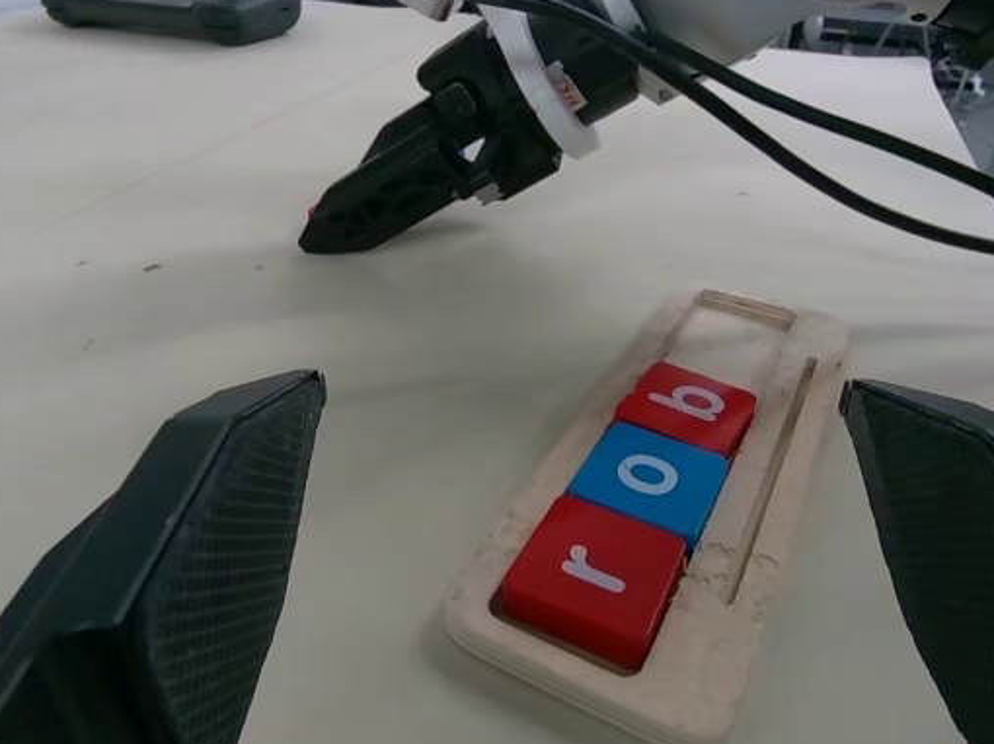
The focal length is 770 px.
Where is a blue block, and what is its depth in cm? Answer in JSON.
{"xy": [655, 478], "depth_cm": 19.1}
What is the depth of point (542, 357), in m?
0.25
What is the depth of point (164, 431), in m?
0.07
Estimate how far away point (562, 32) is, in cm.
24.5
